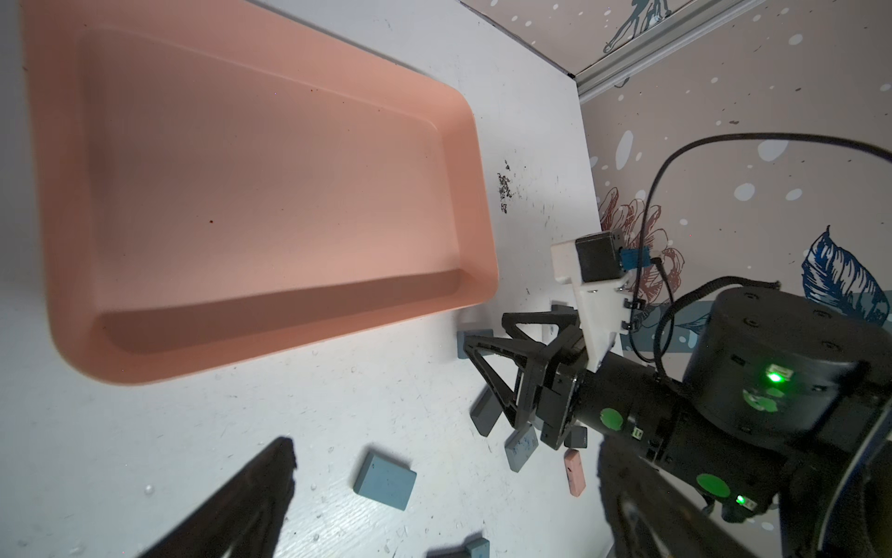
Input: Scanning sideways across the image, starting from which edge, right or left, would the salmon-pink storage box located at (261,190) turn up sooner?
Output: left
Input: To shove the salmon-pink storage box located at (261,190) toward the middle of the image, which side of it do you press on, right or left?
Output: left
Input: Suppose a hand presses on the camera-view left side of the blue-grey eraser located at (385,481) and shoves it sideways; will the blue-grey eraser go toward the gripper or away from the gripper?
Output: toward the gripper
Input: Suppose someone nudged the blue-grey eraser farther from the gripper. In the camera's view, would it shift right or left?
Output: left
